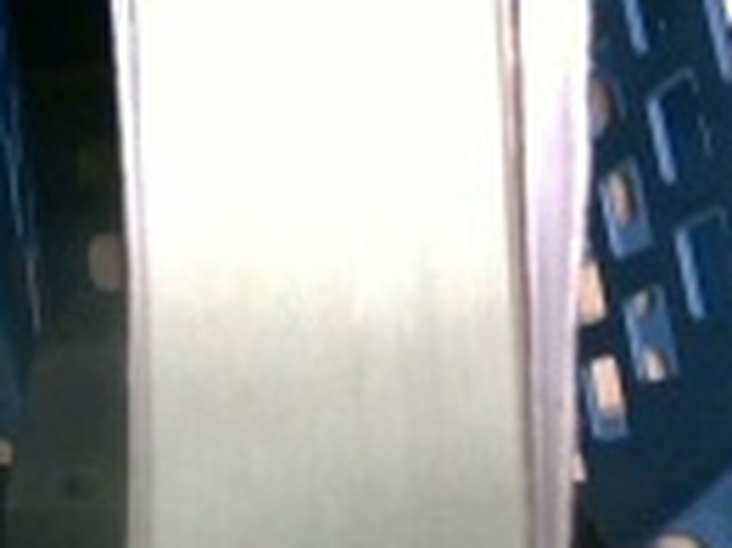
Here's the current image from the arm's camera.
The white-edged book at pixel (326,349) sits 7 cm from the camera.
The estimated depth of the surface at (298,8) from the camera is 7 cm.
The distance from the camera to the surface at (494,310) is 7 cm.
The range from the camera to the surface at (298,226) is 7 cm.
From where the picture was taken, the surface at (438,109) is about 7 cm away.
